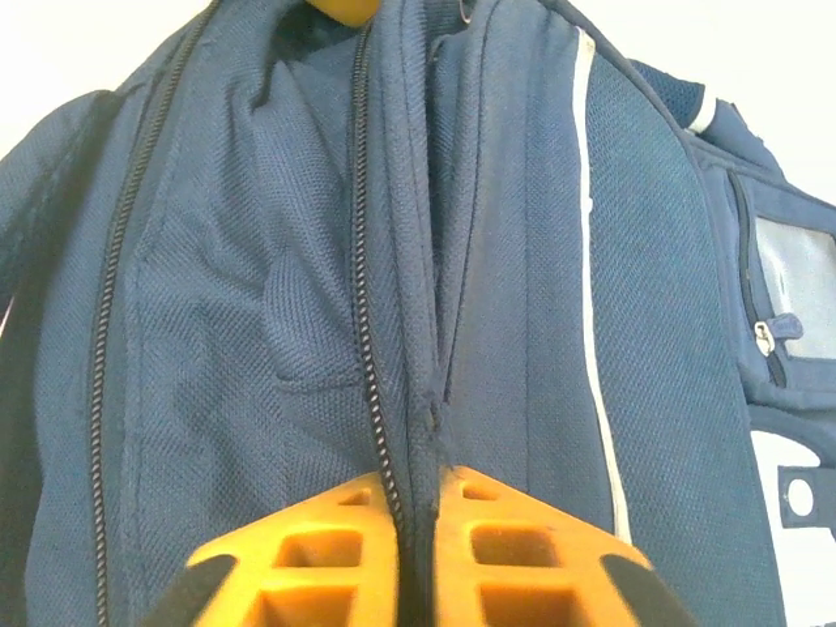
Please tell me the depth of the zip track @ (x=372, y=392) as seen from the camera. Roughly is fine.
Roughly 85 mm.

lateral offset of the zip track @ (x=372, y=392) from the gripper fingers? Roughly is fine.
Left by 8 mm.

